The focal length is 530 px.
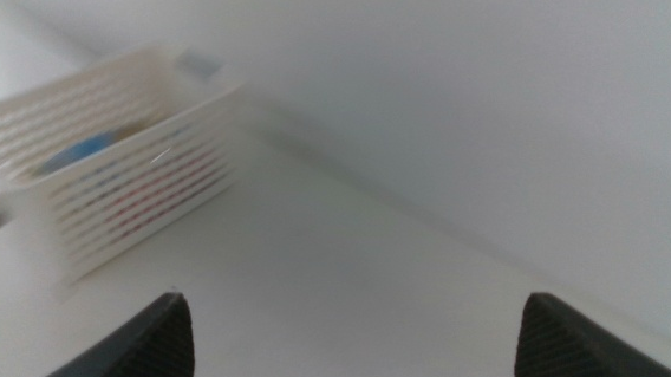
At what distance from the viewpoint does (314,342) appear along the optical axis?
546 millimetres

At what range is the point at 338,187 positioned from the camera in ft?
2.424

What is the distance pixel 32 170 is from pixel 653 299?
0.708 m

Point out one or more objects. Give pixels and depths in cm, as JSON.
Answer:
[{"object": "dustbin", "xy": [126, 156], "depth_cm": 57.0}]

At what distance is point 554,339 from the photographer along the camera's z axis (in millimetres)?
102

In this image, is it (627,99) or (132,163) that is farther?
(132,163)

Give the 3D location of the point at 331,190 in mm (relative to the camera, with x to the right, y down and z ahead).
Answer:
(-6, 3, 741)

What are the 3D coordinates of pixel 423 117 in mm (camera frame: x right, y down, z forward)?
(97, -78, 594)

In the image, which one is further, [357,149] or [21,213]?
[357,149]

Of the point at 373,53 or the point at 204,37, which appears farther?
the point at 204,37

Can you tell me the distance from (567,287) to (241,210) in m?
0.405

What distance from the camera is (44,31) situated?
1.008 metres

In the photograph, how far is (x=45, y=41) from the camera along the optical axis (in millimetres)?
985

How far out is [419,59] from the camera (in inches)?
22.08

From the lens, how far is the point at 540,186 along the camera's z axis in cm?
54.6

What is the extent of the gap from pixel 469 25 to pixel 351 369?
34.9 centimetres

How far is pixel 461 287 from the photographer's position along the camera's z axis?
0.618 metres

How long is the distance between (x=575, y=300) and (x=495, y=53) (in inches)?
11.16
